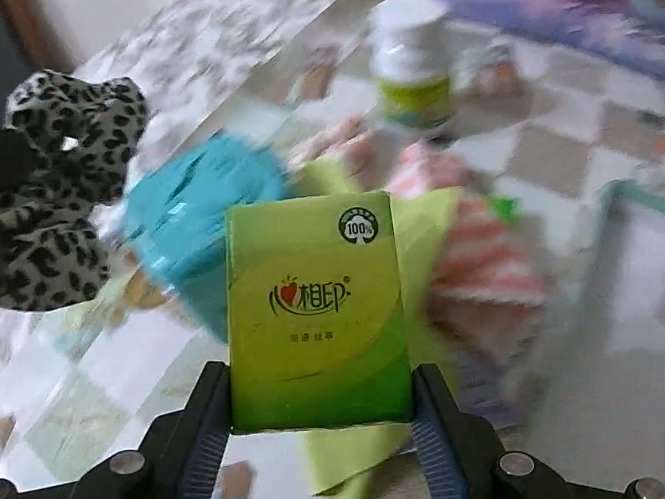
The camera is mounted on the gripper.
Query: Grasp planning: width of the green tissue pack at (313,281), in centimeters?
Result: 4.3 cm
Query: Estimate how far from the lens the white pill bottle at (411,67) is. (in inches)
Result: 11.5 in
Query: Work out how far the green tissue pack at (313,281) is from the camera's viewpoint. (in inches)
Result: 4.6 in
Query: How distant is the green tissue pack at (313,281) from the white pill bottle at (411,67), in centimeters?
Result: 22.7 cm
